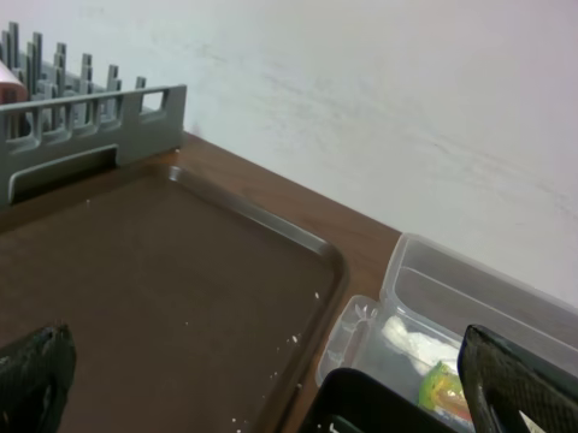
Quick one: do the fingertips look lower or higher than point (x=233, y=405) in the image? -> The fingertips are higher in the image.
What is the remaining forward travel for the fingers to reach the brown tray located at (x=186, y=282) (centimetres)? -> Still 23.4 cm.
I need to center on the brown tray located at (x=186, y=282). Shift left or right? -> It's left for the brown tray located at (x=186, y=282).
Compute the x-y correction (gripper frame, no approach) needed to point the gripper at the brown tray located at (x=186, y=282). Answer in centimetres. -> Shift 7.2 cm left and 13.7 cm down.
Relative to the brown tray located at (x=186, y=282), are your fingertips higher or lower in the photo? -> The fingertips are lower in the photo.
